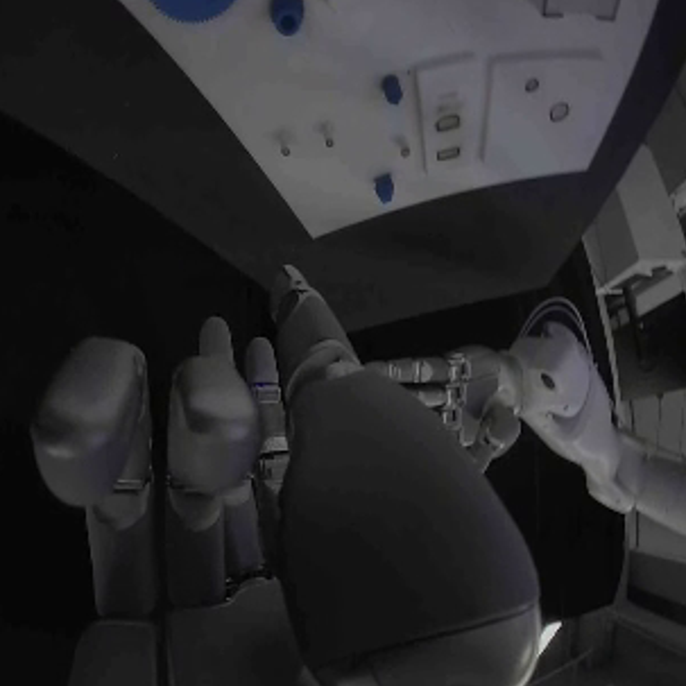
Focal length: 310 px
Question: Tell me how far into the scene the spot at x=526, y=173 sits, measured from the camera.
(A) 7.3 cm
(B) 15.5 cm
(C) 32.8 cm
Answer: C

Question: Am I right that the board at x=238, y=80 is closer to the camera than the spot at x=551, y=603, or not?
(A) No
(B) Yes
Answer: B

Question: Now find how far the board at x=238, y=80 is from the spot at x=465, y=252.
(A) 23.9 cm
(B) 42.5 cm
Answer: B

